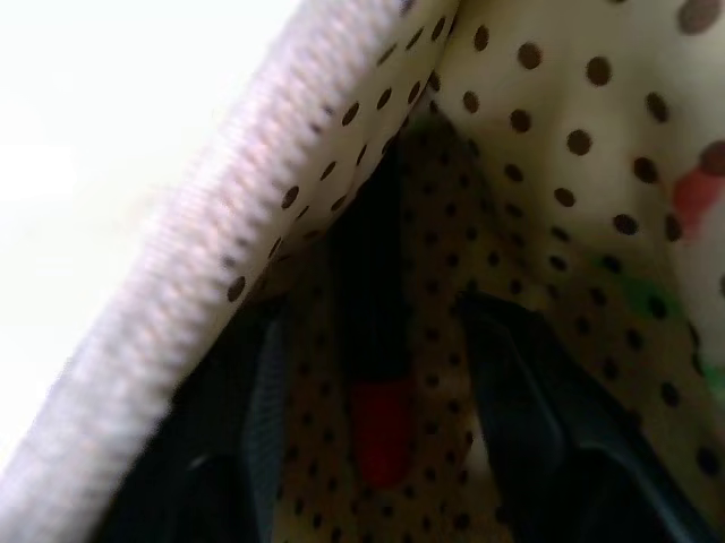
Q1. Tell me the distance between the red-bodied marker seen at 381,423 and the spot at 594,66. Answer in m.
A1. 0.082

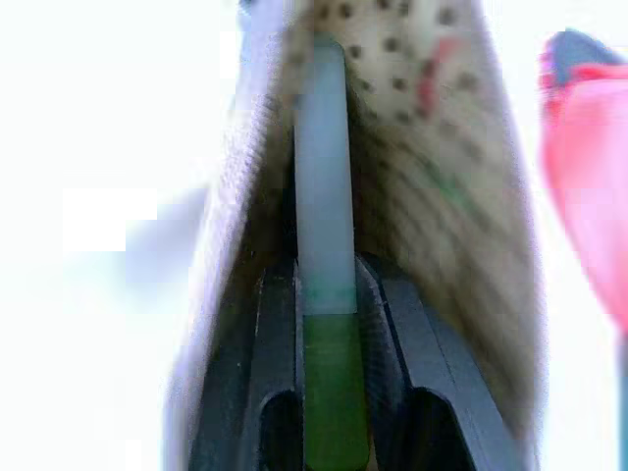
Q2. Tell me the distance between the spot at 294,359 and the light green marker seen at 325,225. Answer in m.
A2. 0.036

